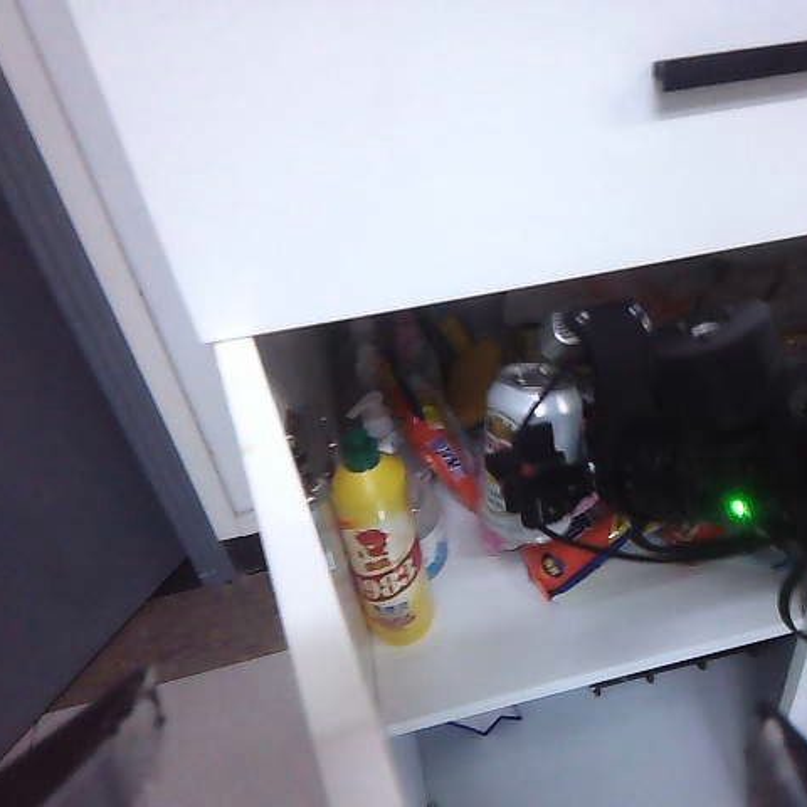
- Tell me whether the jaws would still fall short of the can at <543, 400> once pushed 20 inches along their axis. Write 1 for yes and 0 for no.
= 0
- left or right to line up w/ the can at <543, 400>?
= right
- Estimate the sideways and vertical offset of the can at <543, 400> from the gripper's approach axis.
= 0.9 inches to the right; 5.4 inches down
